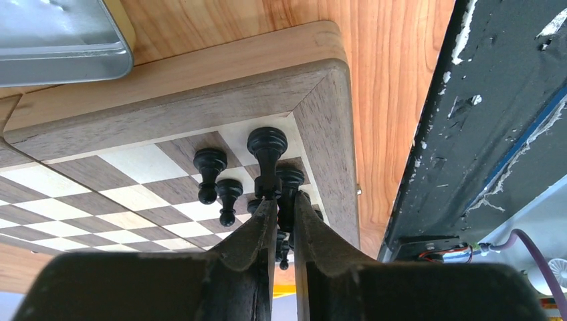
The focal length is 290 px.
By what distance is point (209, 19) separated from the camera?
106 millimetres

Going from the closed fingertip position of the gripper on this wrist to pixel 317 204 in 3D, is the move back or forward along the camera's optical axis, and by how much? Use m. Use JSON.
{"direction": "forward", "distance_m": 0.045}

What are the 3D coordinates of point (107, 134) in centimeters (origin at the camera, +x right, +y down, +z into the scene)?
(-7.5, -1.2, 11.9)

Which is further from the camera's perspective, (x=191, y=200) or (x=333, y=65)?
(x=191, y=200)

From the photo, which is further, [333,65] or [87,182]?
[87,182]

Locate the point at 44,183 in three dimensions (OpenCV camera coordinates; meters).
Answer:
(-0.130, 0.011, 0.152)

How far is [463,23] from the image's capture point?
0.112m

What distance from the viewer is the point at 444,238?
1.183ft

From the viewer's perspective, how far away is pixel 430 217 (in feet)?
0.995

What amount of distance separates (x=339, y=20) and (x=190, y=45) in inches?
2.32

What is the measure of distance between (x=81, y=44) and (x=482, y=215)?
34.4 centimetres

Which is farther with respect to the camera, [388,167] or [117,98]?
[388,167]

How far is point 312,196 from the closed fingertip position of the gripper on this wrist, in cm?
3.7

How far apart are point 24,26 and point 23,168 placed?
0.072 metres

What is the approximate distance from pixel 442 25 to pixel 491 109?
0.237 ft

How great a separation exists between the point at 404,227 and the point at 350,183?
19.1cm

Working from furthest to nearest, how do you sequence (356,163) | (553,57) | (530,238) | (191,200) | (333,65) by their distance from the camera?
1. (530,238)
2. (356,163)
3. (191,200)
4. (553,57)
5. (333,65)

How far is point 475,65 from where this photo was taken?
5.11 inches

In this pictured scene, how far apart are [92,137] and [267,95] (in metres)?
0.077

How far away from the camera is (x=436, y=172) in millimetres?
217

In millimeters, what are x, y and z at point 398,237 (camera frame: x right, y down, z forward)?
(136, 91, 355)

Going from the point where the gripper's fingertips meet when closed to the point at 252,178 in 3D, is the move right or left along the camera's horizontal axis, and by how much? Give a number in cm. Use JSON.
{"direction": "left", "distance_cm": 1.8}

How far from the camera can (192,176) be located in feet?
0.503

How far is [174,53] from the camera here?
0.117 meters

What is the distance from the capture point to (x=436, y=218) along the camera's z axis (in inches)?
12.07

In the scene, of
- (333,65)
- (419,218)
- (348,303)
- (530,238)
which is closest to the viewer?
(348,303)

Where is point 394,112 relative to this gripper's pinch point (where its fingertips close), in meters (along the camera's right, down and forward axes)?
(0.058, -0.045, 0.006)
